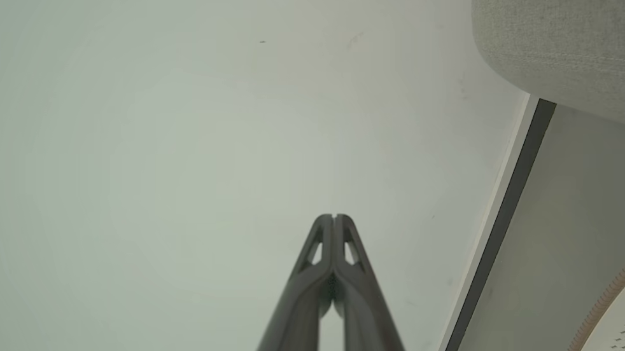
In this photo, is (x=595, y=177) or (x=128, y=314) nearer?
(x=595, y=177)

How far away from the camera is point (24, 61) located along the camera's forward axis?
2.009 feet

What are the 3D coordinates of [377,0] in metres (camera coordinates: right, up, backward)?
(0.115, 0.308, -0.560)

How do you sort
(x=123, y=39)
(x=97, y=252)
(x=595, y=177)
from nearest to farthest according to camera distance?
1. (x=595, y=177)
2. (x=123, y=39)
3. (x=97, y=252)

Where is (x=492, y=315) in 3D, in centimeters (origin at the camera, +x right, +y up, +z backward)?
(48.4, -37.6, -75.9)

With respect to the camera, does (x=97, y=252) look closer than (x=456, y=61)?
No

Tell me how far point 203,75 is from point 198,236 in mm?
364

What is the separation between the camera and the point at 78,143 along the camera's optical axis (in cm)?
67.0

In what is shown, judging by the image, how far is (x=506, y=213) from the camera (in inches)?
27.20

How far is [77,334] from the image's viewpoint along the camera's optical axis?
2.853 feet

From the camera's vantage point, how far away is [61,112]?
647mm

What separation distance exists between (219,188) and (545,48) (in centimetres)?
62.2

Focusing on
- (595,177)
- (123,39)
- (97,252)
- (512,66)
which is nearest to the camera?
(512,66)

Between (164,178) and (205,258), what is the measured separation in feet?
0.72

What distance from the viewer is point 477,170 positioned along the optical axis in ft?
2.18

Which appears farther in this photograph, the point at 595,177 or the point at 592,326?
the point at 595,177

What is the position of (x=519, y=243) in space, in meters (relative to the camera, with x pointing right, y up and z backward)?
(0.502, -0.163, -0.694)

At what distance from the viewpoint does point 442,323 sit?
2.717ft

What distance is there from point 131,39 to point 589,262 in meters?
0.93

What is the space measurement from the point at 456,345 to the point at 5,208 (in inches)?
48.28

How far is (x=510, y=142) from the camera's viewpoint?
641 mm

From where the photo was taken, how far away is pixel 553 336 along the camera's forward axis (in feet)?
1.81

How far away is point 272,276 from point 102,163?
1.489ft
